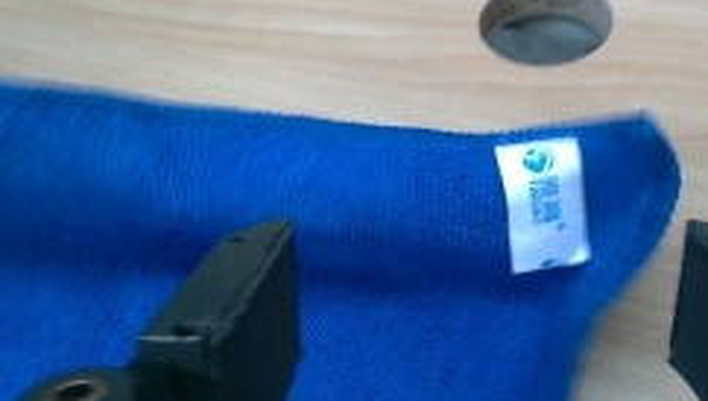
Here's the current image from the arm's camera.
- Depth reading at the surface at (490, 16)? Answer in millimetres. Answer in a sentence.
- It's roughly 246 millimeters from the lens.
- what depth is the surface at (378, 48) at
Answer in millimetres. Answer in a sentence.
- Its depth is about 245 millimeters.
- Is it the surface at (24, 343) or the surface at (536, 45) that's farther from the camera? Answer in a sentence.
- The surface at (536, 45) lies farther out.
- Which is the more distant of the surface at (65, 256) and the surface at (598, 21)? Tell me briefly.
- the surface at (598, 21)
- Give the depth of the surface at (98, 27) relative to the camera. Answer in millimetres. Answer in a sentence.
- It's about 291 millimeters away.
